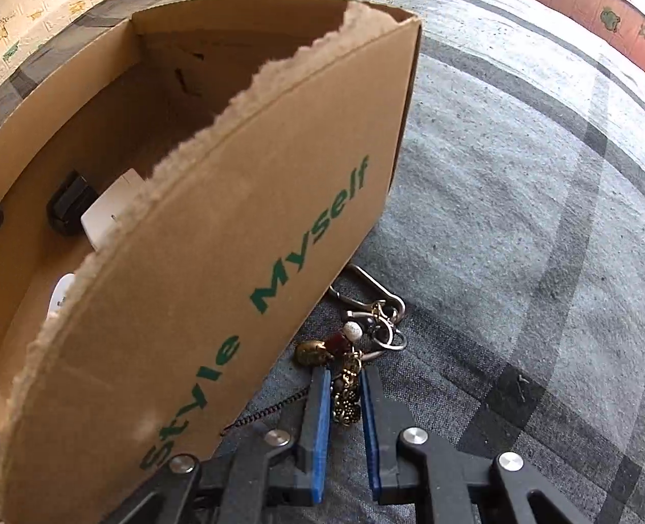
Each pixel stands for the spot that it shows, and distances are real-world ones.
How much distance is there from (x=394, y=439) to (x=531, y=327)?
0.378 ft

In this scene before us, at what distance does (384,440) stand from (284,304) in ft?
0.19

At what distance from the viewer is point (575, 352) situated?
0.13m

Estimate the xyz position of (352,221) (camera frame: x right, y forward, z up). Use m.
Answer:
(0.013, 0.131, 0.017)

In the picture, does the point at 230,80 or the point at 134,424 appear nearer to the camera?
the point at 134,424

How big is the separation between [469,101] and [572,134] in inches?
4.42

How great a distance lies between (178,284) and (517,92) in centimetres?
33.7

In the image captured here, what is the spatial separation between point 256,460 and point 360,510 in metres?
0.08

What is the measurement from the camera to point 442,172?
186mm

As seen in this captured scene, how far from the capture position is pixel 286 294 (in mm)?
108

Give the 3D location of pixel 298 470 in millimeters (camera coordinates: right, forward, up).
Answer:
(-7, 65, -51)

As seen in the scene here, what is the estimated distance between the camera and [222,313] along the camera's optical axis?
75mm

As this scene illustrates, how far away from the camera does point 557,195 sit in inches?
7.02

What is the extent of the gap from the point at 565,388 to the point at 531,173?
5.97 inches

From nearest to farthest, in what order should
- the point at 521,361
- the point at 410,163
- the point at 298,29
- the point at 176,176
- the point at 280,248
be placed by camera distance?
the point at 176,176 < the point at 280,248 < the point at 298,29 < the point at 521,361 < the point at 410,163

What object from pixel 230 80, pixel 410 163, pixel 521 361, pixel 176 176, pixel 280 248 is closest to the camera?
pixel 176 176

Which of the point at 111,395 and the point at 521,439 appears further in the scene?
the point at 521,439

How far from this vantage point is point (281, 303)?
10.7 cm

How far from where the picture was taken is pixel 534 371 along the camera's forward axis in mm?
128

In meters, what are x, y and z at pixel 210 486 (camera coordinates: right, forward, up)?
(-0.029, 0.059, -0.054)

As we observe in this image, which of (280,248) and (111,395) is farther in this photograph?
(280,248)

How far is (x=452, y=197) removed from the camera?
178 millimetres

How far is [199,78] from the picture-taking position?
0.563 feet
